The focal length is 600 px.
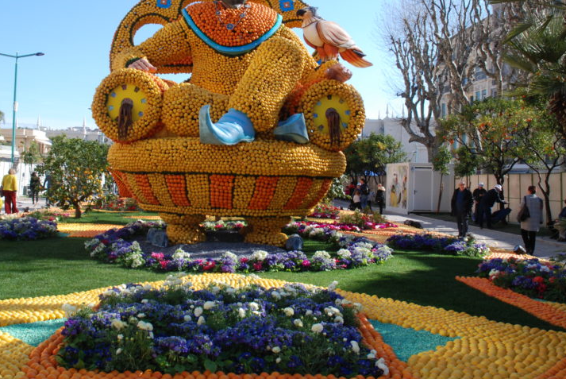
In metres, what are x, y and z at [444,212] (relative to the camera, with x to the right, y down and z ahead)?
(7.74, 1.08, 29.60)

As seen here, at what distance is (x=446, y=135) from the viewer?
2697 centimetres

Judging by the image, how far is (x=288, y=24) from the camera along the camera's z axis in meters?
10.5

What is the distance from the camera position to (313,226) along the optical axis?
12959mm

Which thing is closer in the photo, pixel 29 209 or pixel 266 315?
pixel 266 315

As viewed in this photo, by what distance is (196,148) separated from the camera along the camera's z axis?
328 inches

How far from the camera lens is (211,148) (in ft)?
27.2

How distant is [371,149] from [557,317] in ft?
111

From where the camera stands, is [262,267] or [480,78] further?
[480,78]

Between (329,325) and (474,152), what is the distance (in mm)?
20878

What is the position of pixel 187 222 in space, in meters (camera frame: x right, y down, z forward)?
(-1.55, 0.54, 9.63)

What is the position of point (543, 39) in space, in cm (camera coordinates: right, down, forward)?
(382, -222, 900)

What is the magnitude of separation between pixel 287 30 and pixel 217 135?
2705 mm

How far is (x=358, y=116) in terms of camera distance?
9033 millimetres

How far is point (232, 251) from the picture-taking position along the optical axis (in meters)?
9.19

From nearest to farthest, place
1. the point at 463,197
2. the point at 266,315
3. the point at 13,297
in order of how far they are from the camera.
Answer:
the point at 266,315, the point at 13,297, the point at 463,197

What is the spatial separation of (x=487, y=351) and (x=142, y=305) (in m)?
2.91

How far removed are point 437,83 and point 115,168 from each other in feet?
98.5

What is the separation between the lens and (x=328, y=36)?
31.0ft

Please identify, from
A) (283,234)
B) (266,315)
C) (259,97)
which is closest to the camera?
(266,315)

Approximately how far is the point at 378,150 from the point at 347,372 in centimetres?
3627

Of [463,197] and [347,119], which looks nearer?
[347,119]

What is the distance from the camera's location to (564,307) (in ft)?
23.6
